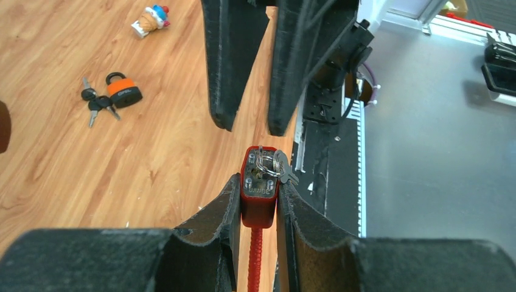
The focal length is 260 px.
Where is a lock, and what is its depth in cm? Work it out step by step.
Pixel: (124, 92)
Opposite edges: (109, 95), (133, 82)
Apparent span = √((133 - 109)² + (95 - 82)²) = 27 px
True span ≈ 4.3 cm
Distance from the camera = focal length × true span / apparent span = 260 × 4.3 / 27 = 41.4 cm
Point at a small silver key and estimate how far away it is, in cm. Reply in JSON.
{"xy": [282, 166], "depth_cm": 13.2}
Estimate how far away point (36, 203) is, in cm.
35.2
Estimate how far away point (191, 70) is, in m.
0.494
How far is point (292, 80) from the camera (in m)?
0.092
